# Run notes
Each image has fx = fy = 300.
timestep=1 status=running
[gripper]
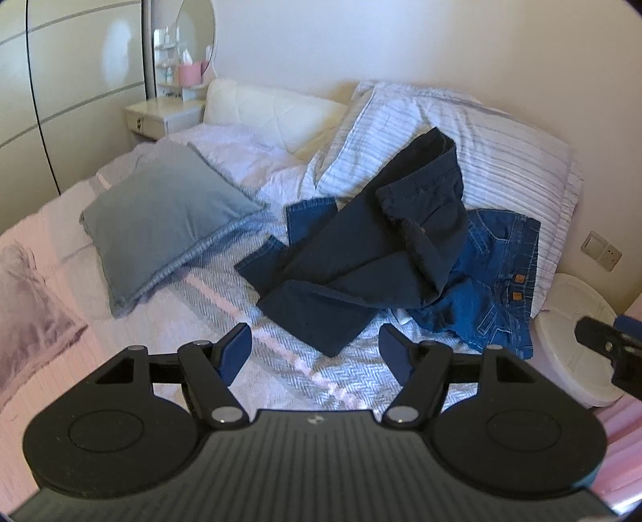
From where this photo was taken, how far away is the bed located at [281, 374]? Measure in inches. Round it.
20in
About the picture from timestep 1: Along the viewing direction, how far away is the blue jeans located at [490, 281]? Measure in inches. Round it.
25in
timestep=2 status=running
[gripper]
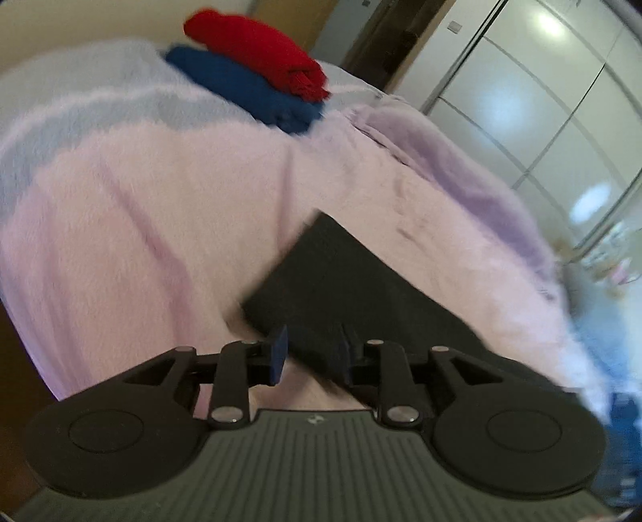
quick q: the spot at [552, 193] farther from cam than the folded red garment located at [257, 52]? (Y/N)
Y
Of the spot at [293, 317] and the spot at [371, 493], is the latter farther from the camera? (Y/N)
N
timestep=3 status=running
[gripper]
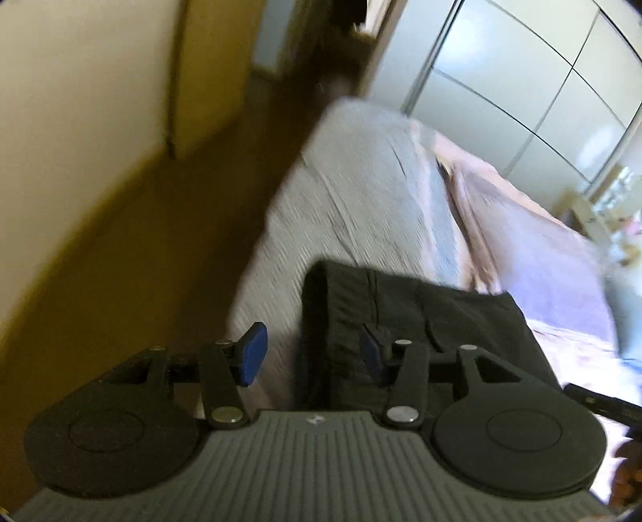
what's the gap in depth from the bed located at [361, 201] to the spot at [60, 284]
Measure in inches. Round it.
10in
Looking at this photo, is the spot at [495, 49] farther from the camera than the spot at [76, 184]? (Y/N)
Y
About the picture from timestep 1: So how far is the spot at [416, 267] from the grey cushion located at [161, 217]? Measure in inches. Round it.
22in
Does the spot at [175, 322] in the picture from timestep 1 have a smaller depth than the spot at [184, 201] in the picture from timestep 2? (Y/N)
N
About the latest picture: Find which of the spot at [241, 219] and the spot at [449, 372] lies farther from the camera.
The spot at [241, 219]
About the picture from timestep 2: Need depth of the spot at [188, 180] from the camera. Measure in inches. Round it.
8in
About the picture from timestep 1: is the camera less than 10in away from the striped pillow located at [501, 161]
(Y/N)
N
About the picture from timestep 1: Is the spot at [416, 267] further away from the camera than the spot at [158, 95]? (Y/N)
N
